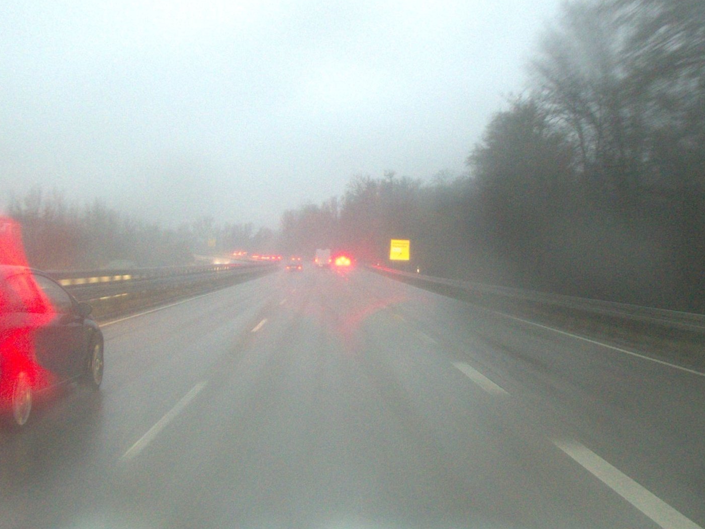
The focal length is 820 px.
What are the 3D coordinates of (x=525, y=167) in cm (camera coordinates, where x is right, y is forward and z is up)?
(799, 3776, 428)

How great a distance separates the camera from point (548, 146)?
37201 mm

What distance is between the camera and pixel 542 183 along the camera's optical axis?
37.4 m

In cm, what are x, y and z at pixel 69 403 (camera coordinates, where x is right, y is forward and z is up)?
(-289, 832, -136)

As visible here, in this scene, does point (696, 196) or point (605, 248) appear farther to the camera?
point (605, 248)

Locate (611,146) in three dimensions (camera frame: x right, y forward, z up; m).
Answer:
(8.14, 25.68, 3.53)

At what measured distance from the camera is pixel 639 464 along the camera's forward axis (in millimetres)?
6629

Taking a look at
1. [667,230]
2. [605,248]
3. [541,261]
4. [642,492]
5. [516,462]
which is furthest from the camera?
[541,261]

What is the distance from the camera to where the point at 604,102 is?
84.5ft

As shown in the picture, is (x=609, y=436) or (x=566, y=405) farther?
(x=566, y=405)

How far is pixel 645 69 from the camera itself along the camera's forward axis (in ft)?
68.9

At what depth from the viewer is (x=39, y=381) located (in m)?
8.04

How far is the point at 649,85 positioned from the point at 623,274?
31.0 feet

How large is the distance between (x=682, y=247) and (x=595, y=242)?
430 centimetres

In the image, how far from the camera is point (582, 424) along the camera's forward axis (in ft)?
26.1

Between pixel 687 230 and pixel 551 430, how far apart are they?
1794cm

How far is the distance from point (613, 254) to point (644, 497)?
24.9 m

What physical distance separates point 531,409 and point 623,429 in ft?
3.47

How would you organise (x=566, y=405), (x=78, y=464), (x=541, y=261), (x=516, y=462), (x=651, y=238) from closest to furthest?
(x=78, y=464) → (x=516, y=462) → (x=566, y=405) → (x=651, y=238) → (x=541, y=261)

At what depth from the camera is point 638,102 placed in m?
23.5

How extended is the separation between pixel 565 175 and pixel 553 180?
661 centimetres

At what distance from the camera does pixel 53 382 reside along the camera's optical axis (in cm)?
806

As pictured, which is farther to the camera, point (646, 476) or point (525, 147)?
point (525, 147)
